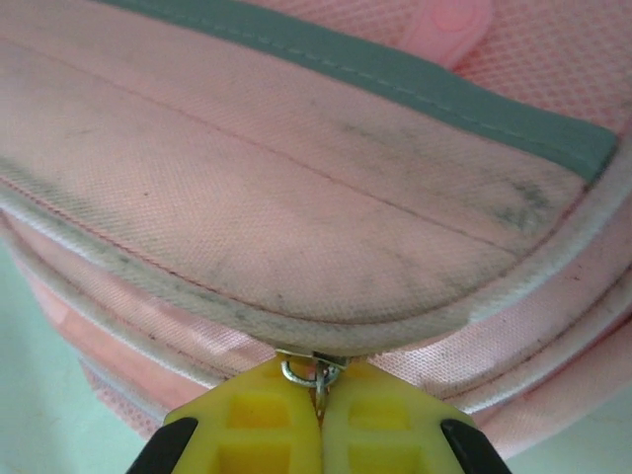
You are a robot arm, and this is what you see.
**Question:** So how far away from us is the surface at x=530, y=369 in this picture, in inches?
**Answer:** Estimated at 3.7 inches.

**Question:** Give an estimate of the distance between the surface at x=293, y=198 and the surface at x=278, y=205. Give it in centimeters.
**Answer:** Best guess: 0.4 centimeters.

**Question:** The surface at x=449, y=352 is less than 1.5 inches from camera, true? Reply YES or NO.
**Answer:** NO

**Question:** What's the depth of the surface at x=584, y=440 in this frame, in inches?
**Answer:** Roughly 6.9 inches.

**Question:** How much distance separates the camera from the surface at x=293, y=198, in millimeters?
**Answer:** Around 86 millimeters.

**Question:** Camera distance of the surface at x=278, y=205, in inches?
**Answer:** The surface at x=278, y=205 sits about 3.4 inches away.

